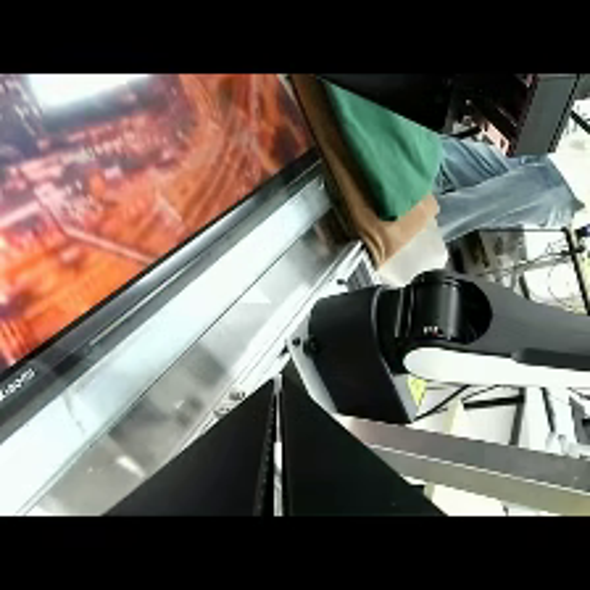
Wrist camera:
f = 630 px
When the spot at x=172, y=154 and the spot at x=75, y=314 are compared by distance to the camera, the closer is the spot at x=75, y=314.
The spot at x=127, y=209 lies at roughly 47.5 cm from the camera.
The spot at x=525, y=193 is more remote from the camera than the spot at x=414, y=367 by 124.7 cm.
The range from the camera to the spot at x=538, y=309 is 49.9 cm.
In the real scene, the spot at x=183, y=259 and the spot at x=127, y=209 are separated by 7.3 cm, point to point.
The camera sees the spot at x=183, y=259 at a depth of 53.0 cm.
